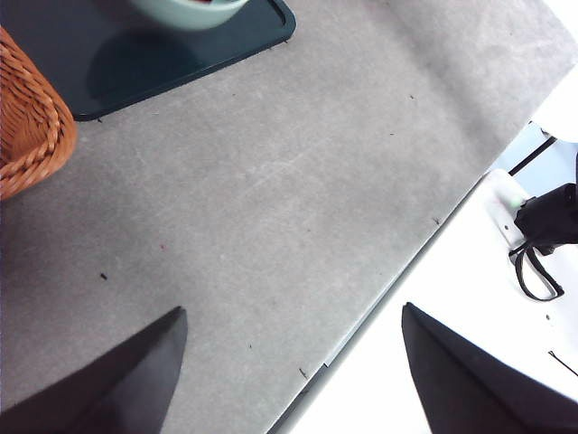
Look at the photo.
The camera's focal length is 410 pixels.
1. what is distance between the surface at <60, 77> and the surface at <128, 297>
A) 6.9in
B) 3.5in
A)
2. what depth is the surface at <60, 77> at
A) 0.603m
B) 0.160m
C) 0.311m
C)
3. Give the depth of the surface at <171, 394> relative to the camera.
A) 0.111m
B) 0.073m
A)
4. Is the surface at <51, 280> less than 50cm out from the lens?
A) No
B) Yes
B)
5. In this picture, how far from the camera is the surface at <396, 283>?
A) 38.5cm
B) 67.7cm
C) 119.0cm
A)
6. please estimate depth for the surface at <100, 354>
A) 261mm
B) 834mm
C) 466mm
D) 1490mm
A)
